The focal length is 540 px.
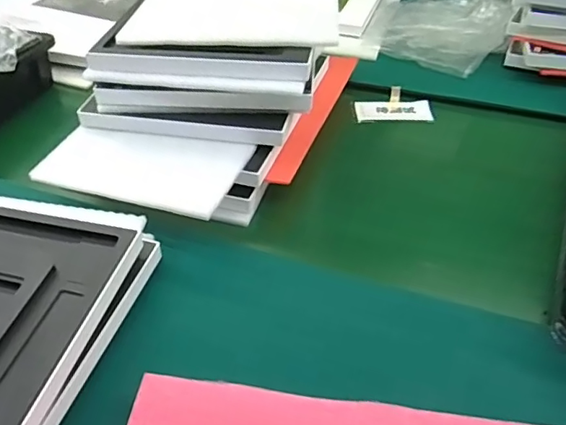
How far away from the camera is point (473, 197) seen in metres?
0.845

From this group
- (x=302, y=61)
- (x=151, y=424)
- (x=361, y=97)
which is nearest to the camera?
(x=151, y=424)

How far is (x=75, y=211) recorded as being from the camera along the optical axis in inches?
21.78

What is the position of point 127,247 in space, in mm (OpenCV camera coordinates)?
(-143, 32, 486)

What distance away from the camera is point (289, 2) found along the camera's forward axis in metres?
0.663

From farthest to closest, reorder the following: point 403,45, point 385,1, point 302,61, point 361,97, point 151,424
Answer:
point 385,1, point 403,45, point 361,97, point 302,61, point 151,424

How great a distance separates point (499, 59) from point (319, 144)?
33.4cm

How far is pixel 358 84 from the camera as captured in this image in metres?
0.839

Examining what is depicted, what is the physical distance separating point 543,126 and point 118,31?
59.0 centimetres

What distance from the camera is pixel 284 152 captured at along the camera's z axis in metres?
0.652

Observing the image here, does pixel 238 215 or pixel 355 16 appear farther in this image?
pixel 355 16

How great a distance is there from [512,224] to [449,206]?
0.372ft

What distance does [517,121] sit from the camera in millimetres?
820

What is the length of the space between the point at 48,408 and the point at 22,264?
13.8 centimetres

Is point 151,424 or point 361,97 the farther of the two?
point 361,97

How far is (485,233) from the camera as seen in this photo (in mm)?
809

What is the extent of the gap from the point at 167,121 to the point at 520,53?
567mm

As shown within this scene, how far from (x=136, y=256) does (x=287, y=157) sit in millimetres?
229

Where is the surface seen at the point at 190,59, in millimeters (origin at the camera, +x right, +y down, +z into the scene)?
(-104, -170, 591)

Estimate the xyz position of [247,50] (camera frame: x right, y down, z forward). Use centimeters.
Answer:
(-4.0, -17.6, 58.4)

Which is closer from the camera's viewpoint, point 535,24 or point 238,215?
point 238,215

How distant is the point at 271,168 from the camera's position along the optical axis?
62.1 cm

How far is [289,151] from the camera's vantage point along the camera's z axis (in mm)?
655
